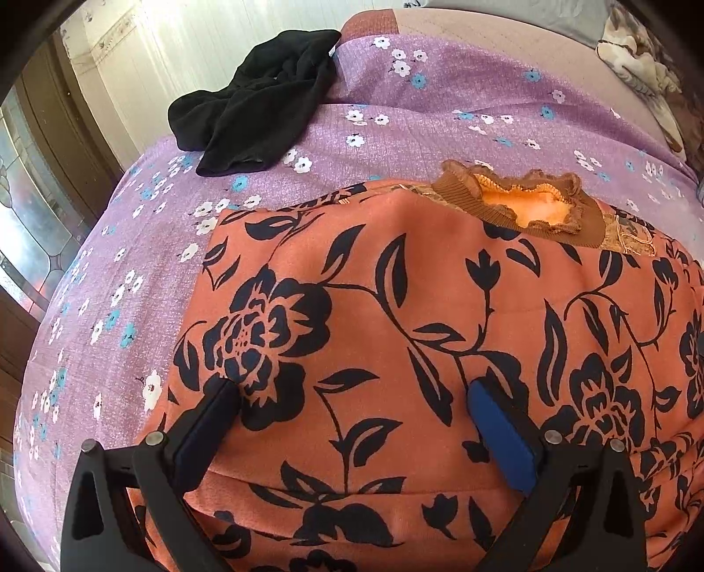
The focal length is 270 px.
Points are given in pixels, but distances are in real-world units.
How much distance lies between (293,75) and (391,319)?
17.09 inches

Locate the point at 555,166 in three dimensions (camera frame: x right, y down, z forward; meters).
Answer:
(0.228, -0.152, 0.208)

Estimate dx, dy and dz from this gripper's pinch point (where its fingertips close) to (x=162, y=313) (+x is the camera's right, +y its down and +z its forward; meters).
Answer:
(-0.143, -0.027, 0.038)

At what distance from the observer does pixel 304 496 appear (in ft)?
0.25

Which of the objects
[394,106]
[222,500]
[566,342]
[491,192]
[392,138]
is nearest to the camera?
[222,500]

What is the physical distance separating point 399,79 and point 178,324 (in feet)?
1.30

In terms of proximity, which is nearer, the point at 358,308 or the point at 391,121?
the point at 358,308

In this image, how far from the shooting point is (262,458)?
8.7 centimetres

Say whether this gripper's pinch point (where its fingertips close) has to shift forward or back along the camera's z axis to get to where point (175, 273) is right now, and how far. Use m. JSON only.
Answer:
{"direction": "forward", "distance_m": 0.058}

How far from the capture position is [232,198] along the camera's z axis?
239 mm

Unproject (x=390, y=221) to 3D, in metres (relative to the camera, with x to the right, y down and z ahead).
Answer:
(0.018, -0.037, 0.118)

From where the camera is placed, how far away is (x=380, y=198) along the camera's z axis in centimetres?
12.3

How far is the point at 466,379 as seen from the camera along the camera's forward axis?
10.1 cm

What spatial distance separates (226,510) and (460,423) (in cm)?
9.8

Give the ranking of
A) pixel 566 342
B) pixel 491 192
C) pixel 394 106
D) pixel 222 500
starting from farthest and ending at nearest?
pixel 394 106
pixel 491 192
pixel 566 342
pixel 222 500

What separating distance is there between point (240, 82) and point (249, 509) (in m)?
0.57

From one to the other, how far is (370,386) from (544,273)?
0.344 feet

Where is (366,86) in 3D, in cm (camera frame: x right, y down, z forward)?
(2.2, -31.2, 29.8)

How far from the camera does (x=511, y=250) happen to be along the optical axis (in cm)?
12.2

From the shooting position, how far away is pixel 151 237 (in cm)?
23.5

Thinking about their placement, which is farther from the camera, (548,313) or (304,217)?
(304,217)

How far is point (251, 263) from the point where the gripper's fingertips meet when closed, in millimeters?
79

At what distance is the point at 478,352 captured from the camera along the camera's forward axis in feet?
0.34

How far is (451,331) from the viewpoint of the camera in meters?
0.11

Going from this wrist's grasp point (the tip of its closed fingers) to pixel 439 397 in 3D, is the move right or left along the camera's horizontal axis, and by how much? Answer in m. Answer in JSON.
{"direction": "right", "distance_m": 0.035}

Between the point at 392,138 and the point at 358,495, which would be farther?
the point at 392,138

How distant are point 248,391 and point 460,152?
0.887 ft
